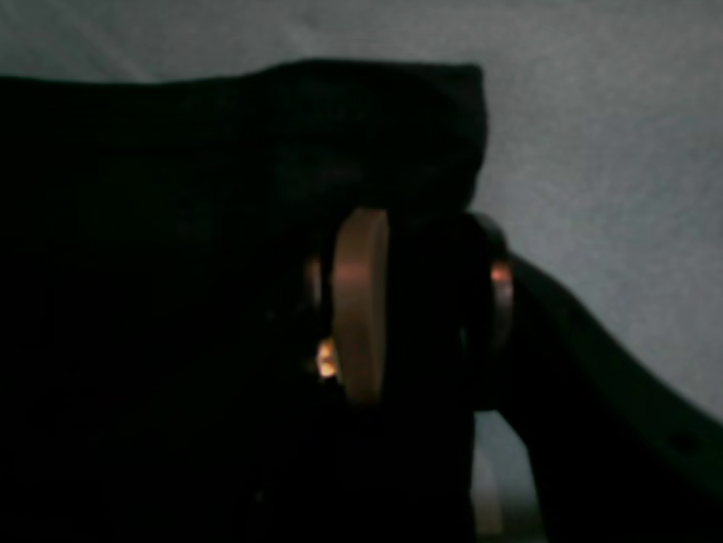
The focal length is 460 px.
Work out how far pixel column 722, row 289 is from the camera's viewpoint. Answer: Its depth is about 0.092 metres.
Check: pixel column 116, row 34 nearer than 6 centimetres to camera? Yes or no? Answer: no
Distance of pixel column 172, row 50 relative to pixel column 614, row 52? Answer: That's roughly 0.111 metres.
